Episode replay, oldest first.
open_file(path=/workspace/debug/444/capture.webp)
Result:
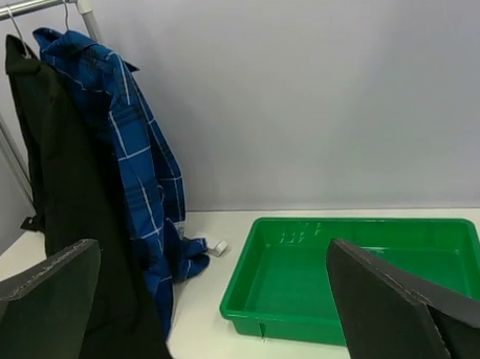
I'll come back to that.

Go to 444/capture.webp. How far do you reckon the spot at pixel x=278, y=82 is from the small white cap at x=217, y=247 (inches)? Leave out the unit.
13.7
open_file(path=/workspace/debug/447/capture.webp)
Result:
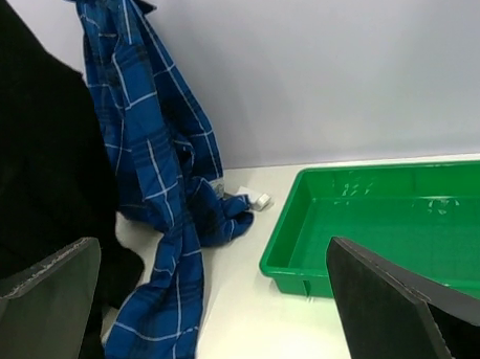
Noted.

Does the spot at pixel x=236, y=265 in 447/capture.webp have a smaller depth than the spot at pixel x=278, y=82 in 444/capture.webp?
Yes.
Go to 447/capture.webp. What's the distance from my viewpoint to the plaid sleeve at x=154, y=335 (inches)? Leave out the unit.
22.5
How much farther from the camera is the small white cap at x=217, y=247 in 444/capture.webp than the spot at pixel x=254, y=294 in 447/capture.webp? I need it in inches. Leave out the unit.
8.7
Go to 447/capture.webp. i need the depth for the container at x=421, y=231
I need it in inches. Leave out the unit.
24.5
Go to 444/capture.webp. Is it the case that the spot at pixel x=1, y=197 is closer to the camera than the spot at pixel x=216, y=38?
No.
